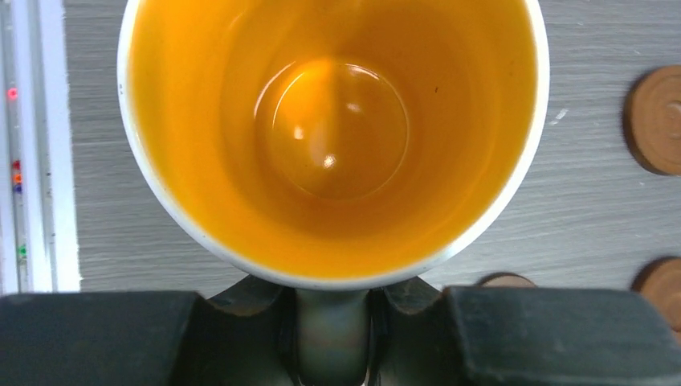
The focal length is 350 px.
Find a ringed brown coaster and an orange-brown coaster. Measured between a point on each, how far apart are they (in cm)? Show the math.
Ringed brown coaster: pixel (654, 100), depth ≈ 33.9 cm
Orange-brown coaster: pixel (658, 281), depth ≈ 33.8 cm
Difference in the image plane ≈ 17.8 cm
Depth difference = 33.9 − 33.8 = 0.1 cm
Total distance = √(difference in the image plane² + depth difference²) = √(17.8² + 0.1²) = 17.8 cm
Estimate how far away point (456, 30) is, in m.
0.093
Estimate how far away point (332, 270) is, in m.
0.073
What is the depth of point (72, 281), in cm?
26.6
